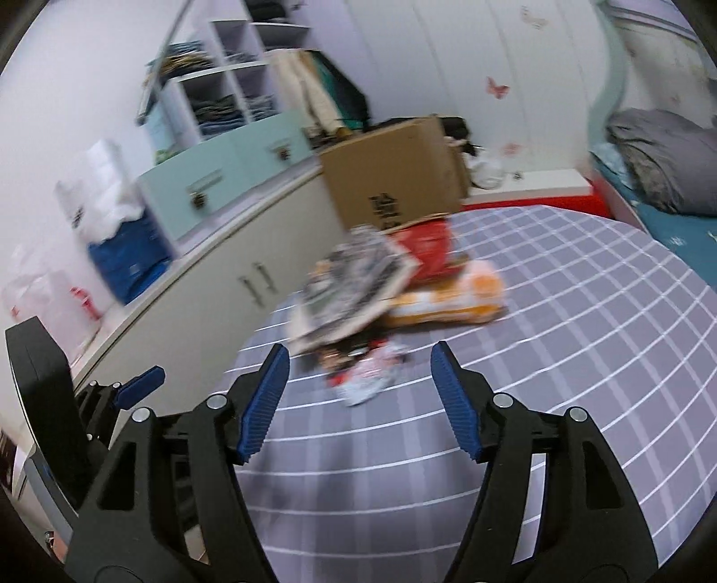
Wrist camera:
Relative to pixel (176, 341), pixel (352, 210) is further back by 514 mm.
